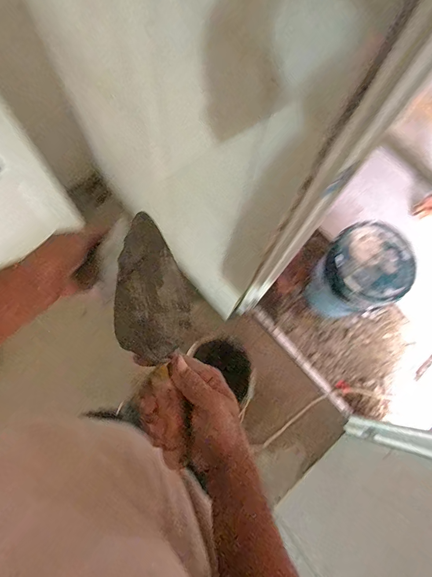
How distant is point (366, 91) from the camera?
377 millimetres

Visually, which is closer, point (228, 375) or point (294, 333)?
point (228, 375)

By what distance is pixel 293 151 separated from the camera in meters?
0.50

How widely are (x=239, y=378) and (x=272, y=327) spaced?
1.086ft

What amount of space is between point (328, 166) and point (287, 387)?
105.3 centimetres

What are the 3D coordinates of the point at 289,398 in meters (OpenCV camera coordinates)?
(0.297, 0.447, 1.349)

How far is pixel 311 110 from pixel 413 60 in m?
0.12

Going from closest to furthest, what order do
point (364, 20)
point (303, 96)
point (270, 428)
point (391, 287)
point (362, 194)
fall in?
point (364, 20) < point (303, 96) < point (391, 287) < point (270, 428) < point (362, 194)

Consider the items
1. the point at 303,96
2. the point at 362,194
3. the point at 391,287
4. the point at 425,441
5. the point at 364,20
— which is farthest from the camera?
the point at 362,194

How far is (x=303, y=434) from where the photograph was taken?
1308 millimetres

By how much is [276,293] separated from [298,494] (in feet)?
2.49

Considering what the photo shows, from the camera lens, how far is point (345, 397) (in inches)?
53.18

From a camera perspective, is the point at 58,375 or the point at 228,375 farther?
the point at 228,375

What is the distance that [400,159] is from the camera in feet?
4.69

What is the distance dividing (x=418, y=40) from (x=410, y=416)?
1.36 metres

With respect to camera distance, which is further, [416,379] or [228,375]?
[416,379]

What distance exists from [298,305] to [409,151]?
784 mm

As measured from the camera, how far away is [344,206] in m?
1.68

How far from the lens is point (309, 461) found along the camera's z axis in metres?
1.27

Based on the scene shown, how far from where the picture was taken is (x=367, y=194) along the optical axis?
159.1 centimetres

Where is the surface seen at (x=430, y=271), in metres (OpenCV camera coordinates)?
(1.030, -0.079, 1.603)

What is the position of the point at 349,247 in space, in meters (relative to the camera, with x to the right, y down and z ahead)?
(0.462, -0.141, 1.155)

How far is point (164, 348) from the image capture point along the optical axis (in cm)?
32.4
